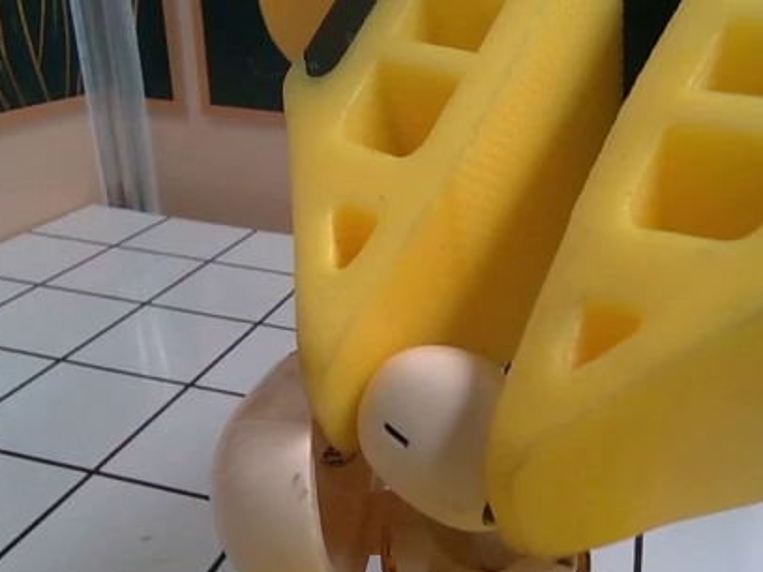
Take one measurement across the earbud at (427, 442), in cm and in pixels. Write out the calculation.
Physical size: about 1.5 cm
Edges: (423, 512), (434, 347)
Size in pixels = sqrt((434 - 423)^2 + (512 - 347)^2) = 165 px
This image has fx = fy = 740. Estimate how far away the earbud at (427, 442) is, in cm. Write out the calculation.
Depth = focal length * physical size / size in pixels = 740 * 1.5 / 165 = 6.7 cm
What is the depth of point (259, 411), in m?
0.074
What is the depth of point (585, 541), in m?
0.065
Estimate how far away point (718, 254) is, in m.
0.055
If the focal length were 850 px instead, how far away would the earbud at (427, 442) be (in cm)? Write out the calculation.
Depth = focal length * physical size / size in pixels = 850 * 1.5 / 165 = 7.7 cm
